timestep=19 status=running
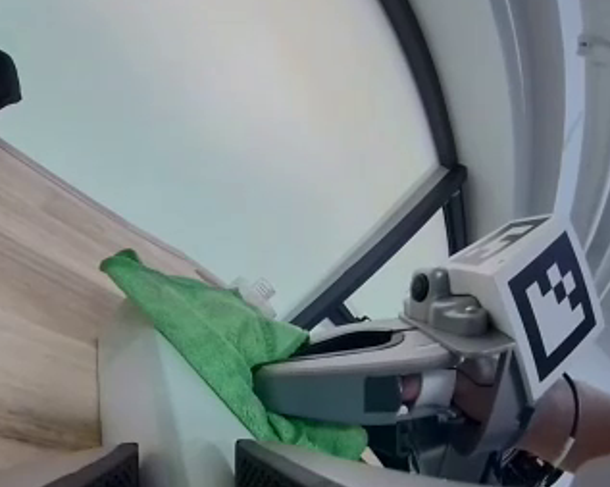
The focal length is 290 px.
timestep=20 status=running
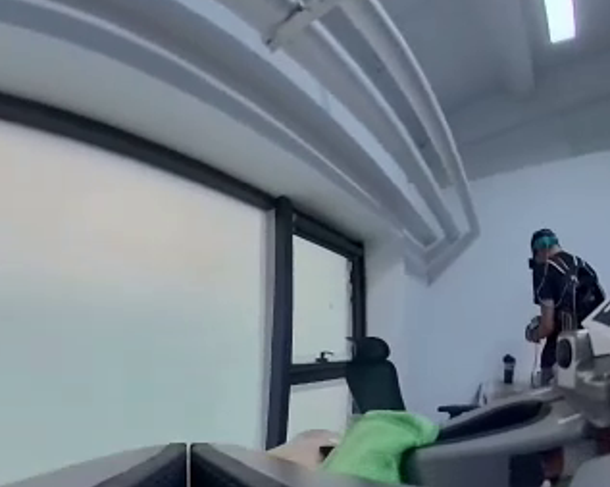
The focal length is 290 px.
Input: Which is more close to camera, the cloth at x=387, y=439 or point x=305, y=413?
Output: The cloth at x=387, y=439.
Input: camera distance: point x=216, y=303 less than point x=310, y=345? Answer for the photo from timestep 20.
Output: Yes.
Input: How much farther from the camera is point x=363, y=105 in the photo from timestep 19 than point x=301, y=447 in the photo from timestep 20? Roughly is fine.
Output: 29 cm.
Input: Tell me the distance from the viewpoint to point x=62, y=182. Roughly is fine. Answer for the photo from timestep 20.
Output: Approximately 71 cm.
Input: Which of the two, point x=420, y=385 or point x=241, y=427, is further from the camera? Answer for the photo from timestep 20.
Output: Point x=420, y=385.
